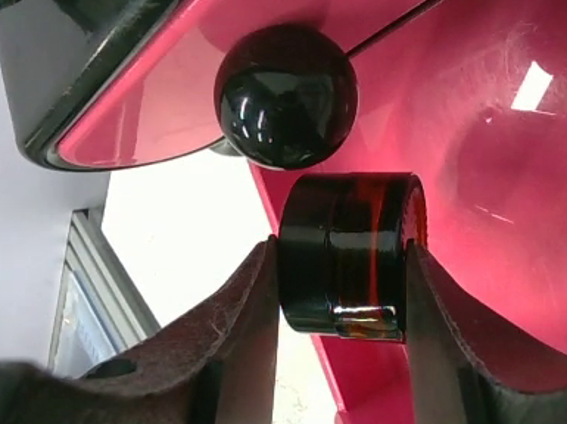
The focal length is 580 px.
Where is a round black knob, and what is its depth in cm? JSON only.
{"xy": [284, 86], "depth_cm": 11.3}
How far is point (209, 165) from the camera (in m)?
0.434
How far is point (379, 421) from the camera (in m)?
0.209
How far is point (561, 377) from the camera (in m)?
0.068
